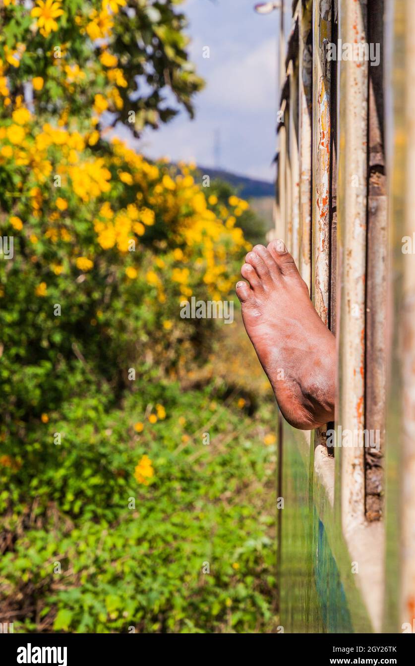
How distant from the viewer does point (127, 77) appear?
4645 mm

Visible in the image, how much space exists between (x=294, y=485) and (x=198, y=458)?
11.4 ft

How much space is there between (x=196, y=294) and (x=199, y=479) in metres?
2.94

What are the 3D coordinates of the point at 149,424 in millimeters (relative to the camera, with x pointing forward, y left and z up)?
(6010, 552, -870)

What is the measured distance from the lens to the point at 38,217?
187 inches

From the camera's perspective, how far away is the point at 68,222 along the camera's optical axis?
5105 mm

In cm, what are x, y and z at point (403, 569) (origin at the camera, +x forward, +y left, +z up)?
(51, -16, -19)

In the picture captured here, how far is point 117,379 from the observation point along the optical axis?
6.74 meters

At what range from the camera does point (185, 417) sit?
6417 millimetres

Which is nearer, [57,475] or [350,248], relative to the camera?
[350,248]

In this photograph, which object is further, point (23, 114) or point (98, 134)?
point (98, 134)

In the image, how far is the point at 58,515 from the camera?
4.18 meters

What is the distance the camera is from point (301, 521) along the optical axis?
5.47ft

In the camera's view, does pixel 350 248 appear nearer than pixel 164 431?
Yes

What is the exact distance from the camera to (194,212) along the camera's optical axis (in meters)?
7.32

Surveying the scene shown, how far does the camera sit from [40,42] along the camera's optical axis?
2859 millimetres

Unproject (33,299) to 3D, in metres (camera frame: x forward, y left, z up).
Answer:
(5.07, 1.40, 0.27)

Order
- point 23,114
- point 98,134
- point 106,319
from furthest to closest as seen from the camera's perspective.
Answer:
point 106,319
point 98,134
point 23,114

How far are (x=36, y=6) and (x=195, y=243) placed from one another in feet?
15.2

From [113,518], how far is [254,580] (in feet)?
3.29

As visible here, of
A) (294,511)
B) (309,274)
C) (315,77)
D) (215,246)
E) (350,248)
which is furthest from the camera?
(215,246)

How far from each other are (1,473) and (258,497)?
2.11m

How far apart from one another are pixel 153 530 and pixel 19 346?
1.83 meters
